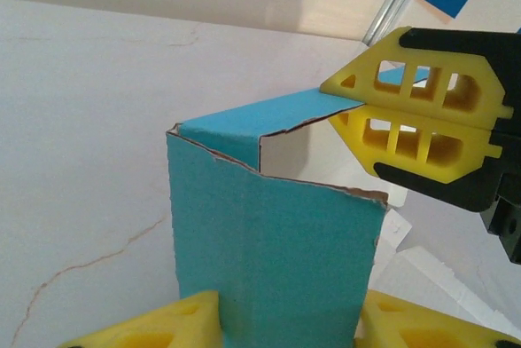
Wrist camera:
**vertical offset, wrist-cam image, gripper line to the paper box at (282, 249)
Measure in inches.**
In the gripper's frame, the paper box at (282, 249) sits relative to its pointing line, up or down, at 1.0 in up.

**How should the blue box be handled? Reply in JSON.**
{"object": "blue cardboard box", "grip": "gentle", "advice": "Hold it lightly by the sides so the thin cardboard isn't crushed, and avoid tearing the rough edges."}

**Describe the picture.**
Yellow gripper fingers surround a small, open blue cardboard box with rough edges, above a pale surface with thin brownish lines.

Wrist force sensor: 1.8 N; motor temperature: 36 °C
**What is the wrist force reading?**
The wrist force sensor reads 1.8 N.

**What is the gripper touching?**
A blue cardboard box

